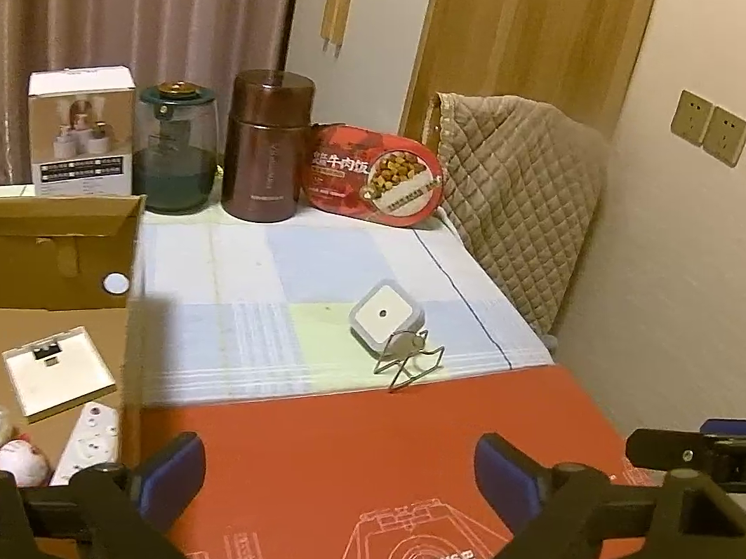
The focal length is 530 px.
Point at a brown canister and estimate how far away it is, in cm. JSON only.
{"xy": [268, 149], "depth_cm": 65.2}
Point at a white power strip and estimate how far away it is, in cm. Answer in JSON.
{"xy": [89, 447], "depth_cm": 35.2}
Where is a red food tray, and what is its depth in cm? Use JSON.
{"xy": [377, 174], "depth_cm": 73.2}
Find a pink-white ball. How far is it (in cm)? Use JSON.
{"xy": [22, 465], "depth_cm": 30.1}
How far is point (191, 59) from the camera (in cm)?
133.5
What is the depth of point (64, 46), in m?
1.188
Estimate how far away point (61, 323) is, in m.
0.472
